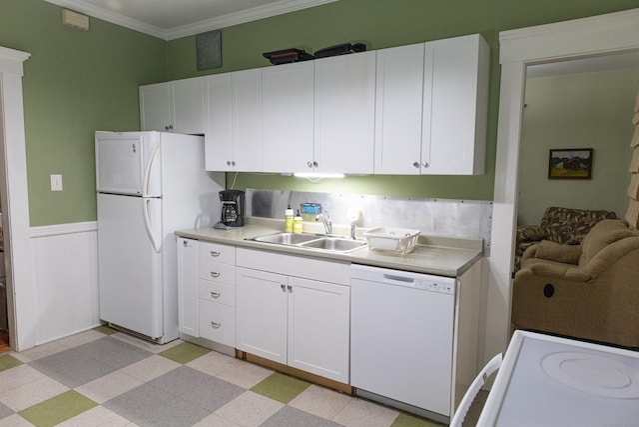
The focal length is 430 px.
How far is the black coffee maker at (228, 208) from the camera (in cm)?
357.2
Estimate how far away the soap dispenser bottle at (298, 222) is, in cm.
337.3
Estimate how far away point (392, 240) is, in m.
2.613
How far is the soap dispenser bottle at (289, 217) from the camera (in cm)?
337.9
